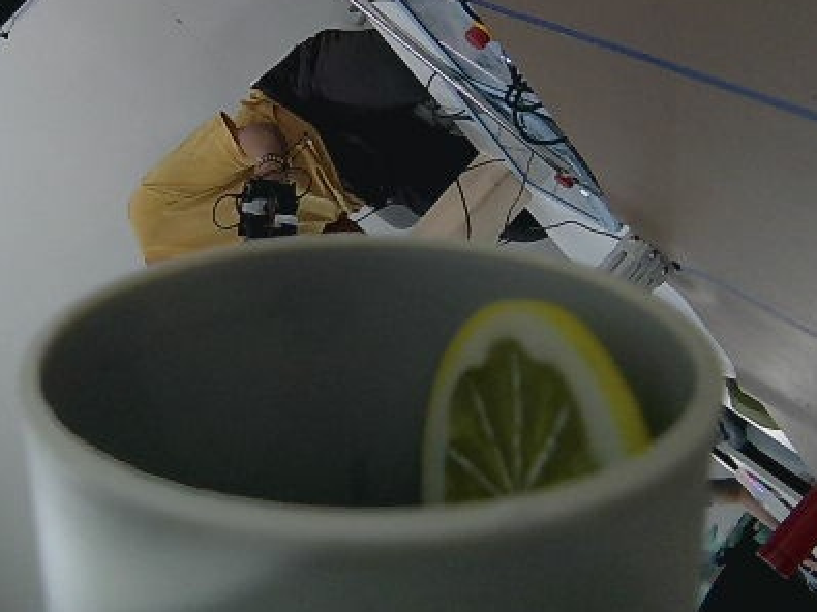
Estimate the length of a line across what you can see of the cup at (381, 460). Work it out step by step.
Real span ≈ 8.1 cm
Edge pixels: (29, 460), (708, 460)
Span in the image = 708 - 29 = 679 px
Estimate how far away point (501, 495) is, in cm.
13.7
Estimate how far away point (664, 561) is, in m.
0.108
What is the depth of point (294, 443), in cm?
15.6
